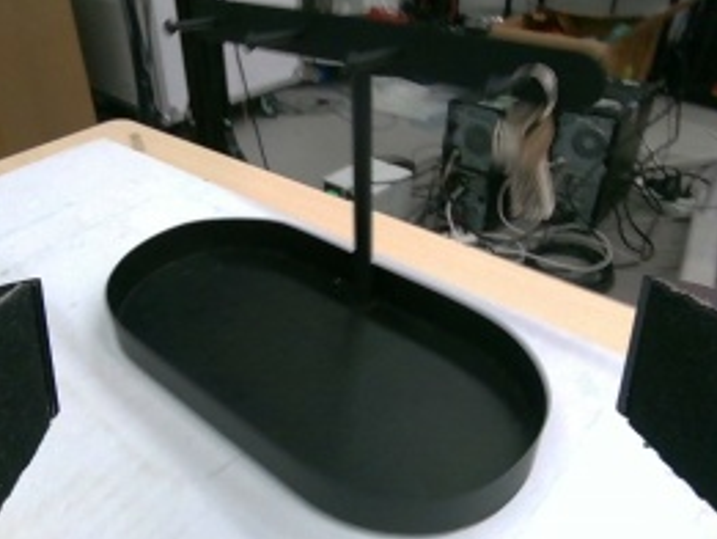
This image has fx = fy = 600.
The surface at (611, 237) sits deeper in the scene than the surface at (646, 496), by 153 cm.
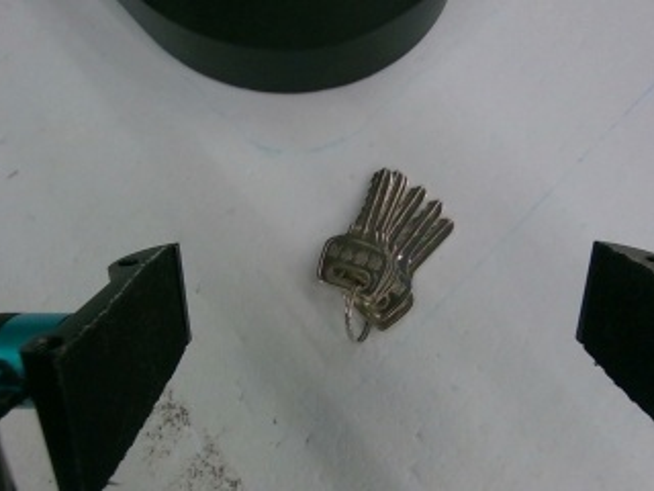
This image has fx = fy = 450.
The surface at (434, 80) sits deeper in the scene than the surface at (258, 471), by 3 cm.
